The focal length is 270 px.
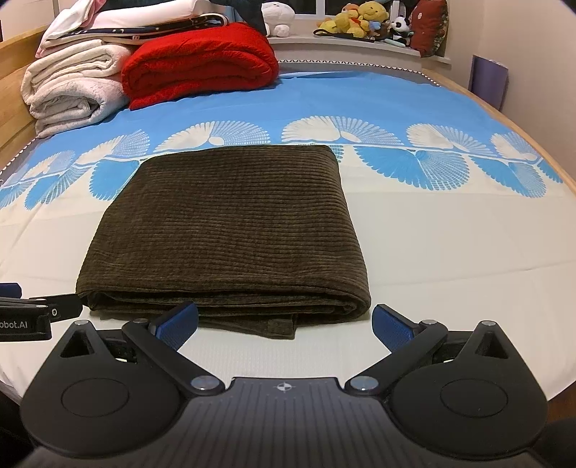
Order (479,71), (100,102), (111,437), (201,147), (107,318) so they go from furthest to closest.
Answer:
(479,71), (100,102), (201,147), (107,318), (111,437)

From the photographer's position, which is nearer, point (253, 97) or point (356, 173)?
point (356, 173)

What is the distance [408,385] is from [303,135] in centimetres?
59.3

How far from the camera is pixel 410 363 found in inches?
2.52

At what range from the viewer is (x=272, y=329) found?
25.7cm

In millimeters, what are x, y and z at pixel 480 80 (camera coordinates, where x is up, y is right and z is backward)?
(832, 993, -932)

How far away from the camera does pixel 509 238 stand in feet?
1.145

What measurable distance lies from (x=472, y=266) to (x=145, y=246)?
432mm

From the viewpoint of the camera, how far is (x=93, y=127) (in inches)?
30.69

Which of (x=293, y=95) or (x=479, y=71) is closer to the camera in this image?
(x=293, y=95)

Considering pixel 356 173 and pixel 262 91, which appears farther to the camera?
pixel 262 91

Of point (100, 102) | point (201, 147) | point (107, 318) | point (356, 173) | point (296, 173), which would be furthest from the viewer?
point (100, 102)

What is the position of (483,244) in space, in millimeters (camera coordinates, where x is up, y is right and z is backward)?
(-5, 310, -344)

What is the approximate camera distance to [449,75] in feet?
3.796

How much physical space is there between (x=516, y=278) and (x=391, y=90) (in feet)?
2.747

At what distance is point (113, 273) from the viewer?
0.254 meters

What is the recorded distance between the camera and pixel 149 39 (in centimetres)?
72.1

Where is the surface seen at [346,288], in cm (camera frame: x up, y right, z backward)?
(-4.4, 5.5, -24.7)

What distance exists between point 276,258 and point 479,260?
11.73 inches

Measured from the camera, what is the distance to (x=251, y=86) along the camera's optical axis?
85.2 cm

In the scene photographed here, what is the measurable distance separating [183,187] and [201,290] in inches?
6.79

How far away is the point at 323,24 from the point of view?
130.9 centimetres

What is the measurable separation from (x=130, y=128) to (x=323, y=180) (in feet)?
2.324
